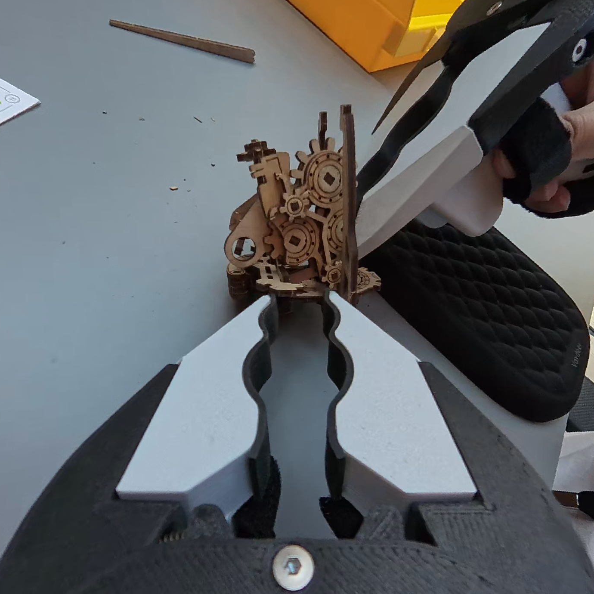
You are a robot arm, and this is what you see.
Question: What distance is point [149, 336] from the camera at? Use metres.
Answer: Roughly 0.156 m.

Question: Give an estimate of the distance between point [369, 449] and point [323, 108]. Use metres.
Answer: Roughly 0.309 m.

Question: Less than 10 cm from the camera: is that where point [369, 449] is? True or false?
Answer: True.

